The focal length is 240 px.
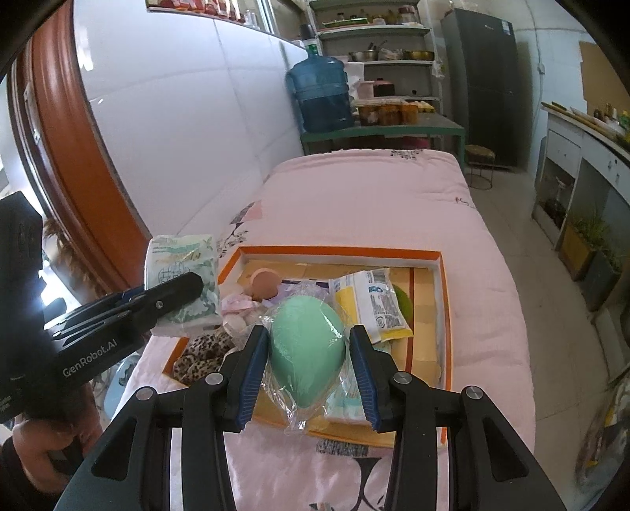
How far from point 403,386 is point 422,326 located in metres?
0.193

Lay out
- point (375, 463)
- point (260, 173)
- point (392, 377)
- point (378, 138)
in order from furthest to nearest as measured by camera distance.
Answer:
point (378, 138)
point (260, 173)
point (375, 463)
point (392, 377)

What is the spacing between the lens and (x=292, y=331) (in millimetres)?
107

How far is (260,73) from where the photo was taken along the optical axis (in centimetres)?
64.9

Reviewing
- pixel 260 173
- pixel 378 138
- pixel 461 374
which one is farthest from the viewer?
pixel 378 138

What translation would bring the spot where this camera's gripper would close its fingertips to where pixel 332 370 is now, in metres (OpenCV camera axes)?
(0.008, 0.010, -0.026)

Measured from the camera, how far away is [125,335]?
0.277 feet

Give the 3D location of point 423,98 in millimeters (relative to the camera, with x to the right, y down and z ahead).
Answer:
(941, -1436, 1515)

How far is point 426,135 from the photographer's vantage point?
1.554m

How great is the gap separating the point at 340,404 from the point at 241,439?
0.363 ft

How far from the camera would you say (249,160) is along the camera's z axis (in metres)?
0.643

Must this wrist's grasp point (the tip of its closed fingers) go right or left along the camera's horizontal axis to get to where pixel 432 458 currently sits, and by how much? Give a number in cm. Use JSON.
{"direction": "right", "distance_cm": 3.0}

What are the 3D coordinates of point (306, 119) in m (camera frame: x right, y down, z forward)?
(-0.025, -0.757, 1.061)

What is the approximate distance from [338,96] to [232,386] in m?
1.247

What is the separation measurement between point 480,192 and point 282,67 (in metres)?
1.508

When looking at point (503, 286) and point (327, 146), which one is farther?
point (327, 146)

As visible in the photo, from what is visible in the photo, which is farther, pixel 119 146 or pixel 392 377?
pixel 119 146

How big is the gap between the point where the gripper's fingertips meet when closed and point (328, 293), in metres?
0.157

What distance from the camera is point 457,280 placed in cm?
28.2

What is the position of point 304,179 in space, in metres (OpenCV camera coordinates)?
(-0.018, -0.231, 0.602)

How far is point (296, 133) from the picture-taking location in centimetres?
101.5

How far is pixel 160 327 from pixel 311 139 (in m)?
1.160

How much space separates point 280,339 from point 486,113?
2.299m

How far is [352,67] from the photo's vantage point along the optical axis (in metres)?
1.055

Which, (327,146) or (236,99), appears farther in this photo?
(327,146)

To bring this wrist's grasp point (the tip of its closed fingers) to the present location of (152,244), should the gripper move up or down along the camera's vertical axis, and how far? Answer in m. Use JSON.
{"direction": "up", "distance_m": 0.055}

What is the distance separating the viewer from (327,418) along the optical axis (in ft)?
0.594
